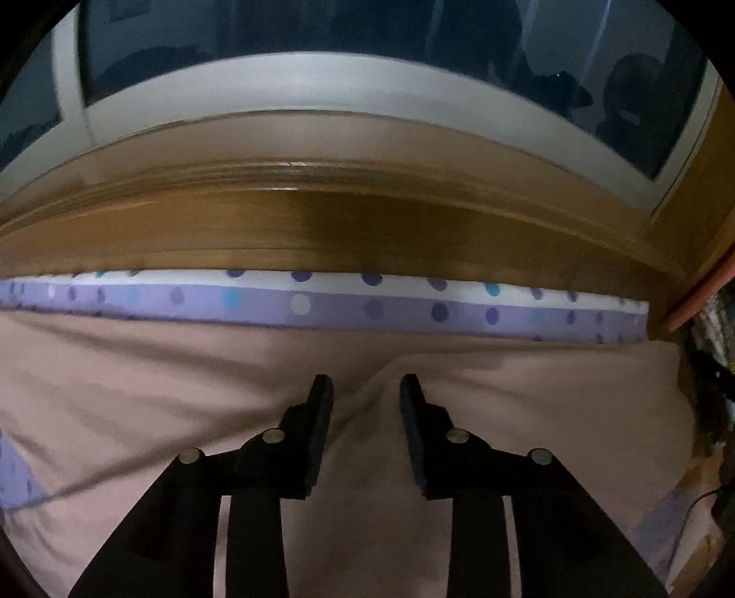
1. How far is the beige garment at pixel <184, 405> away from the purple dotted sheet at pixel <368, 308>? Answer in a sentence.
Measured in 3D, the distance from the beige garment at pixel <184, 405> to the purple dotted sheet at pixel <368, 308> is 12.4 cm.
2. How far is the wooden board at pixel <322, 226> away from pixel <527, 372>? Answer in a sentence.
Measured in 3D, the distance from the wooden board at pixel <322, 226> to pixel <527, 372> is 15.8 cm.
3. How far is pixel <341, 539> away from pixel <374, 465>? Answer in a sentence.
Measured in 3D, the distance from pixel <341, 539> to pixel <374, 465> is 4.4 cm.
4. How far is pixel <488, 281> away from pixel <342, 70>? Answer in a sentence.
Measured in 3D, the distance from pixel <488, 281> to pixel <342, 70> is 17.7 cm.
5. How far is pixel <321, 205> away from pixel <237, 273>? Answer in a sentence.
Measured in 3D, the distance from pixel <321, 205> to pixel <237, 273> is 7.1 cm.
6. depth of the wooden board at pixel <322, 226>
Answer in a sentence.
Seen from the camera, the wooden board at pixel <322, 226> lies at a depth of 13.8 cm.
